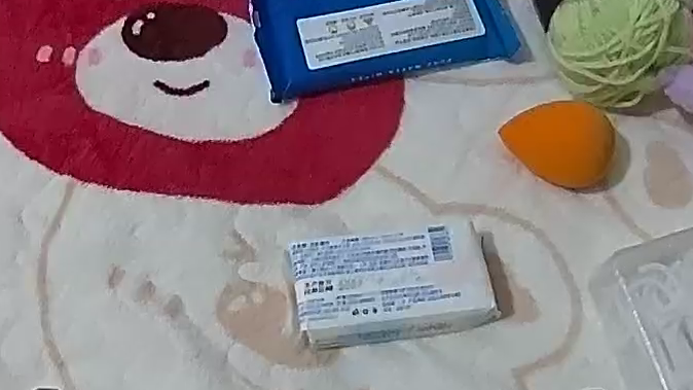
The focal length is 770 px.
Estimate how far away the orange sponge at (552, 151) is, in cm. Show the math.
Real size ≈ 3.9 cm
Endpoints: (543, 180), (570, 99)
Size in the image = √((570 − 543)² + (180 − 99)²) = 85 px
Distance = focal length × real size / size in the image = 770 × 3.9 / 85 = 35.3 cm
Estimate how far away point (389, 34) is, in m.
0.369
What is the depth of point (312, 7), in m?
0.377
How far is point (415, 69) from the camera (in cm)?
37.3
